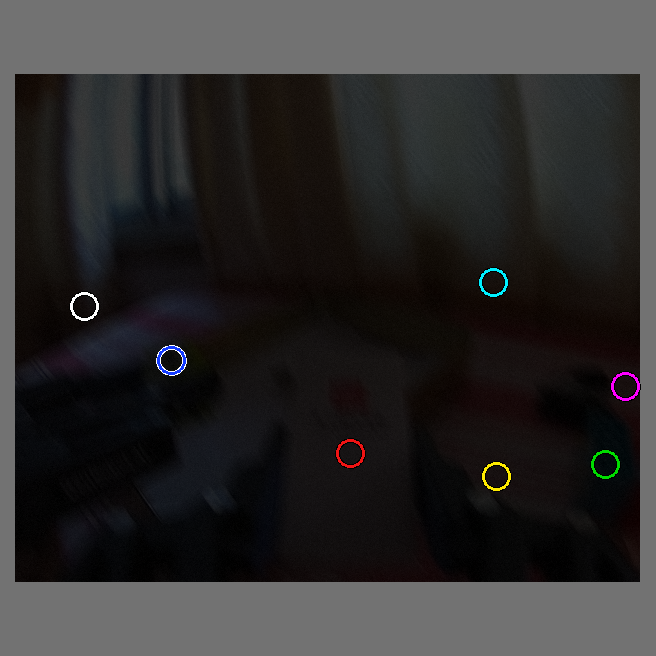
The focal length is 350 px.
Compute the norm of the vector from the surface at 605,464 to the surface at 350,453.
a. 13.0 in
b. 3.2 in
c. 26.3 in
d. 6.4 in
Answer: d
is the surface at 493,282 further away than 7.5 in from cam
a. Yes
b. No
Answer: a
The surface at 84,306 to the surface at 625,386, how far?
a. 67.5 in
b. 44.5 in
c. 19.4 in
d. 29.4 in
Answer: b
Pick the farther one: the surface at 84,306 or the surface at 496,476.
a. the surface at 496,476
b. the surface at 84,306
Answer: b
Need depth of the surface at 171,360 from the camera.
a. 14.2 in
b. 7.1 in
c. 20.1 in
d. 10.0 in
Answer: b
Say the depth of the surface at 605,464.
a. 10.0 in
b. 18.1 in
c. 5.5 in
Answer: c
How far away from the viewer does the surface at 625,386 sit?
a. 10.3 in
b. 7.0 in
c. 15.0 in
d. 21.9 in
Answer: a
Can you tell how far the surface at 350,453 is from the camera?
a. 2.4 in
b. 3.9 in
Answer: b
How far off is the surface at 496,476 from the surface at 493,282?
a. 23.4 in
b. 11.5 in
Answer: b
